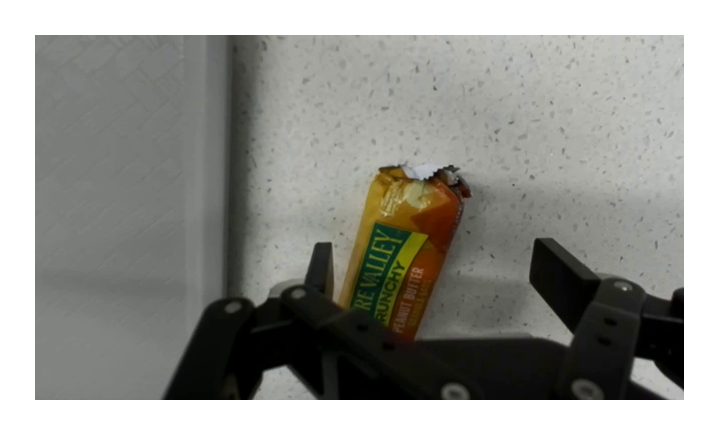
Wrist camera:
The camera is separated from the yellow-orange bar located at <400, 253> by 16.5cm.
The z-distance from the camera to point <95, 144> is 15.5cm.
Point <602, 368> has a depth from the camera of 7.4cm.
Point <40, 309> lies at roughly 17.3cm from the camera.
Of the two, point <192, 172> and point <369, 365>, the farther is point <192, 172>.
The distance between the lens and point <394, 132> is 17.3cm.
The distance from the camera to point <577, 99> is 17.9cm.
